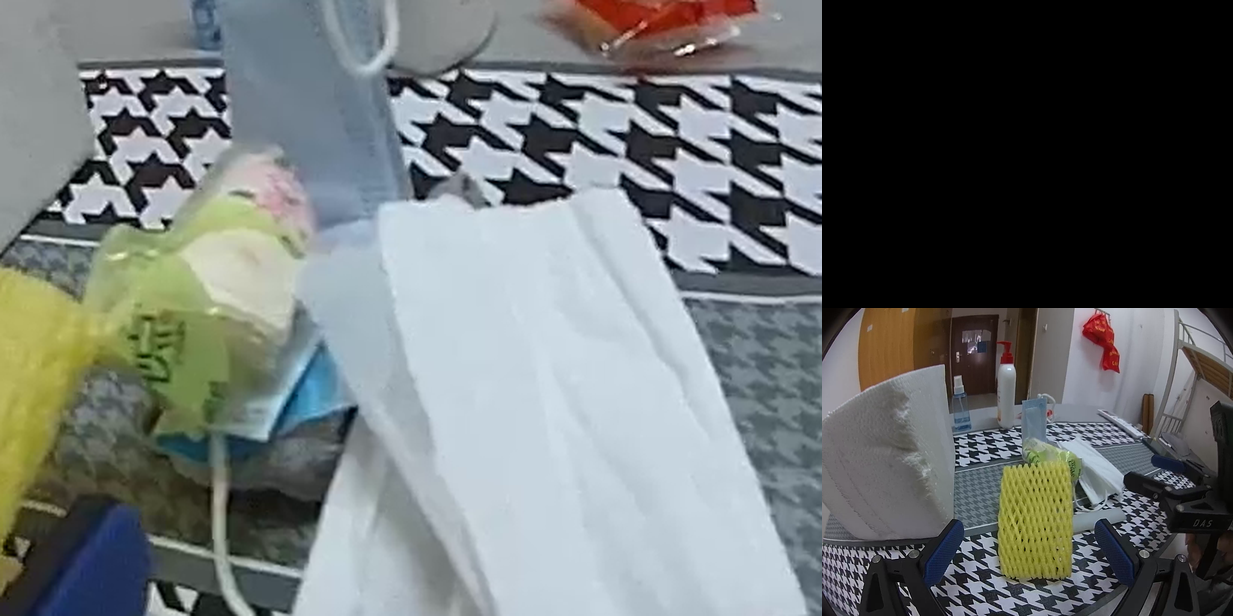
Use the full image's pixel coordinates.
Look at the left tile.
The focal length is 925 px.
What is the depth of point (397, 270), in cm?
20.5
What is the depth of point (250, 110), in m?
0.238
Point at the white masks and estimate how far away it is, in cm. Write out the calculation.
Position in the image: (544, 420)
Edge pixels: (316, 540), (720, 381)
Size in pixels = √((720 − 316)² + (540 − 381)²) = 434 px
Actual size ≈ 9.1 cm
Distance = focal length × actual size / size in pixels = 925 × 9.1 / 434 = 19.4 cm
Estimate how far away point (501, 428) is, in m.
0.181
